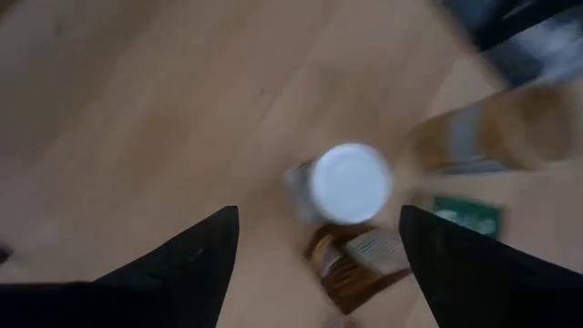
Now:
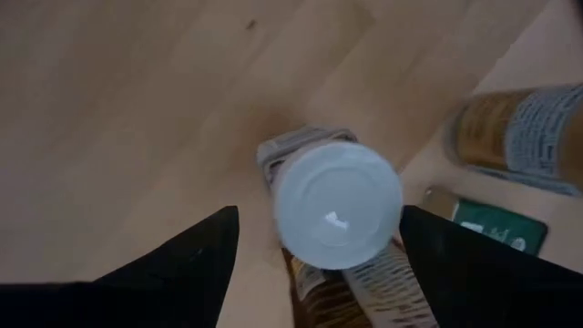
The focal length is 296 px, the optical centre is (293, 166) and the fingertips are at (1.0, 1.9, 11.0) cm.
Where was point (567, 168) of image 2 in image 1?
[488, 149]
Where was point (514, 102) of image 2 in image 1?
[449, 118]
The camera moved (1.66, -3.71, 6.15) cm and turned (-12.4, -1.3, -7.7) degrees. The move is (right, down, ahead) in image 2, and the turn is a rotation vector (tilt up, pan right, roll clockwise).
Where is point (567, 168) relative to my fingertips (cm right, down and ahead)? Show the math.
In image 1: (488, 149)
Lens distortion: small
Without the rotation = (488, 149) rotated by (12.4, 1.3, 7.7) degrees = (508, 111)
Parallax in x = 508 - 567 = -59 px
Pixels from centre = 508 - 293 = 215 px
Depth = (focal length · move right - pixels from centre · move ahead) / parallax = (296 · 1.66 - 215 · 6.15) / (-59) = (491.36 - 1322.25) / (-59) = -830.89 / (-59) = 14.1 cm
Right of the camera = (x - centre x) · depth / focal length = (567 - 293) · 14.1 / 296 = 13.1 cm
Down from the camera = (y - centre y) · depth / focal length = (168 - 166) · 14.1 / 296 = 0.1 cm
Offset = (right, down, depth) - fingertips = (13.1, 0.1, 14.1) - (1.0, 1.9, 11.0) = (12.1, -1.8, 3.1) cm
Would the fingertips close on that exact spot? no
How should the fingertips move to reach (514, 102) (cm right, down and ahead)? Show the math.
In image 1: (449, 118)
Lens distortion: small
Without the rotation = (449, 118) rotated by (12.4, 1.3, 7.7) degrees = (476, 72)
Parallax in x = 476 - 514 = -38 px
Pixels from centre = 476 - 293 = 183 px
Depth = (focal length · move right - pixels from centre · move ahead) / parallax = (296 · 1.66 - 183 · 6.15) / (-38) = (491.36 - 1125.45) / (-38) = -634.09 / (-38) = 16.7 cm
Right of the camera ≈ 12.6 cm
Down from the camera ≈ -3.7 cm
Offset = (right, down, depth) - fingertips = (12.6, -3.7, 16.7) - (1.0, 1.9, 11.0) = (11.6, -5.6, 5.7) cm
Would the fingertips close on that exact spot? no
